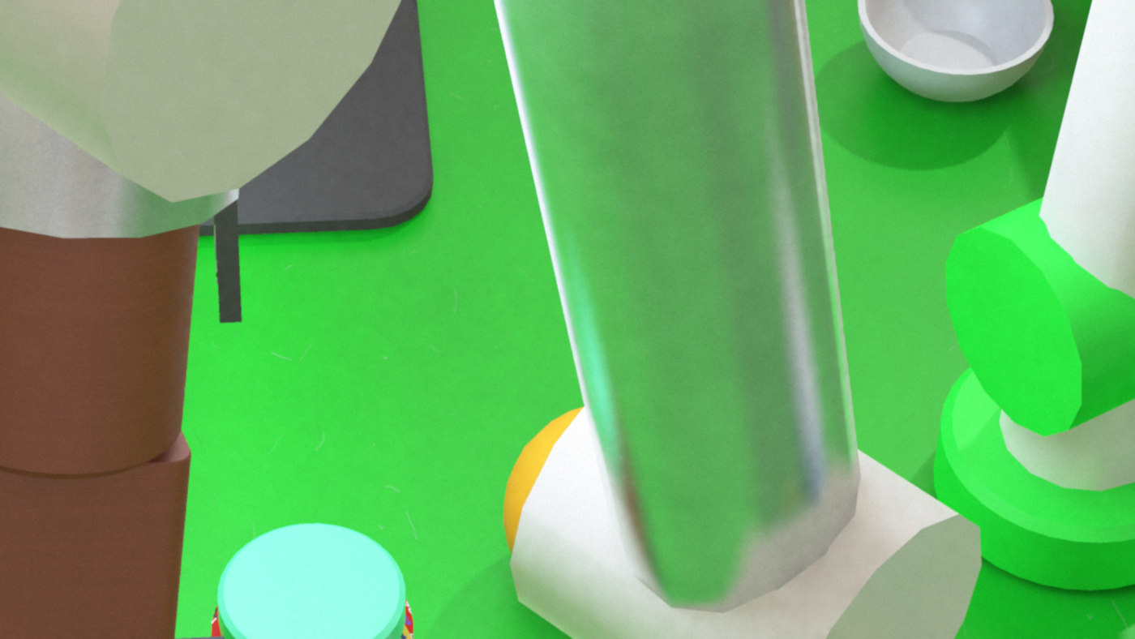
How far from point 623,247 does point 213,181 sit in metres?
0.192

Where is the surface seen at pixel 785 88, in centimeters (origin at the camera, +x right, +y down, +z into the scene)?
(5.7, -6.0, 100.9)

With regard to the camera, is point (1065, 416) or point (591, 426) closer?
point (591, 426)

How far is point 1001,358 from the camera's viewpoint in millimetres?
1413

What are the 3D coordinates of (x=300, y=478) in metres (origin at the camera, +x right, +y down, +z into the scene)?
(-0.102, 0.061, 1.488)

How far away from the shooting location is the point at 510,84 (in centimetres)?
164.9

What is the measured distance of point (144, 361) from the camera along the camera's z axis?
90.4cm

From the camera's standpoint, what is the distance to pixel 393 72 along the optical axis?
1.637m

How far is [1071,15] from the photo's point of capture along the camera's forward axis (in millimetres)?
1692

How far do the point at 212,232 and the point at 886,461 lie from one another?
0.291 metres

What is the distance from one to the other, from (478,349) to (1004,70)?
257mm

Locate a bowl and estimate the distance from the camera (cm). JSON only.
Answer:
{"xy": [956, 43], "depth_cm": 167.0}

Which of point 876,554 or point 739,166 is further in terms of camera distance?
point 876,554

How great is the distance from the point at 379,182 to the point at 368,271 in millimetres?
43

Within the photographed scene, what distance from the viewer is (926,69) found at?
1612 mm

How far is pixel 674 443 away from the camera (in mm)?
1118

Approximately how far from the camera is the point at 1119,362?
4.516 feet

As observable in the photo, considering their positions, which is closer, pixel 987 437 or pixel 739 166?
pixel 739 166
